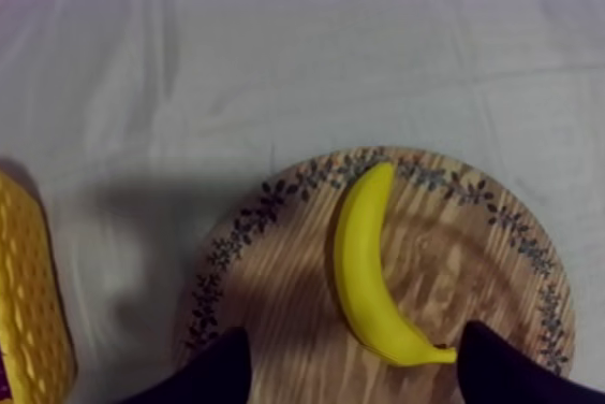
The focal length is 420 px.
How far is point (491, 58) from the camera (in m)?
0.373
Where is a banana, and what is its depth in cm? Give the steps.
Location: (389, 335)
Opposite edges: (351, 190), (411, 366)
Size in pixels = sqrt((411 - 351)^2 + (366 - 190)^2) = 186 px
Actual size ≈ 14.6 cm
Depth = focal length * actual size / size in pixels = 420 * 14.6 / 186 = 33.0 cm
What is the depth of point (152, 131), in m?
0.330
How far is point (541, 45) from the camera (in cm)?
37.8
